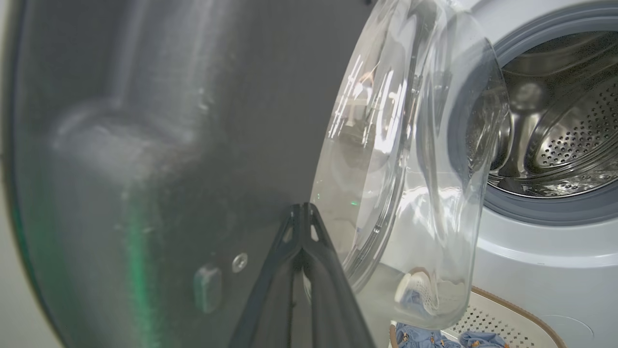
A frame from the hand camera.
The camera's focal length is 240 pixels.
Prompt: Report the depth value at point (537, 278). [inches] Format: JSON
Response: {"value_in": 16.6}

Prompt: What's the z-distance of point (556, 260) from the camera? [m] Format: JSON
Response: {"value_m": 0.392}

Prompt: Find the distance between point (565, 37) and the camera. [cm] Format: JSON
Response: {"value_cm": 28.9}

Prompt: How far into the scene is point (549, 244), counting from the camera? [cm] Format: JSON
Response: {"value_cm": 39.3}

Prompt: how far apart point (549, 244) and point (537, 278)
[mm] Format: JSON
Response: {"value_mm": 77}

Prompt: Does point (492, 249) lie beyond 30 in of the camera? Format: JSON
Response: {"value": false}

